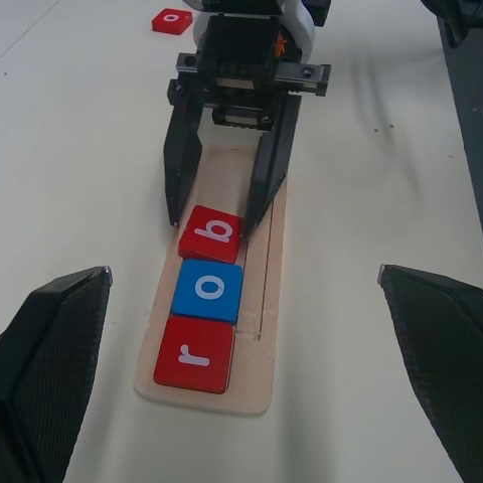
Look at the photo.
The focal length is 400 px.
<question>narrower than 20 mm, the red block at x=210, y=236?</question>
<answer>no</answer>
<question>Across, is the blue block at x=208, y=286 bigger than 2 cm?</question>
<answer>yes</answer>
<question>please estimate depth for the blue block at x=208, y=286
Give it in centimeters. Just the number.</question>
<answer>20.3</answer>
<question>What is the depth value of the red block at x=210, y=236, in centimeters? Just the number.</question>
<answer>21.8</answer>
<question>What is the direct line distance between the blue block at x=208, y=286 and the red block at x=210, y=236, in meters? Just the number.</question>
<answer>0.030</answer>
